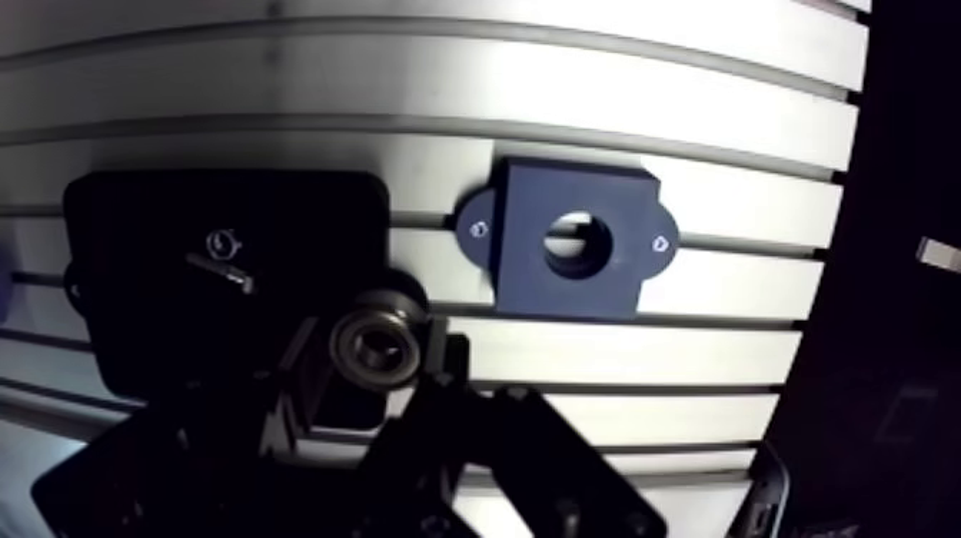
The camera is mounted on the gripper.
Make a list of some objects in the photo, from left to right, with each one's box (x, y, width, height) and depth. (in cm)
1. dark blue block: [0, 246, 13, 79], 28.7 cm
2. metal bolt: [186, 253, 69, 42], 27.4 cm
3. dark blue block: [458, 159, 220, 160], 26.3 cm

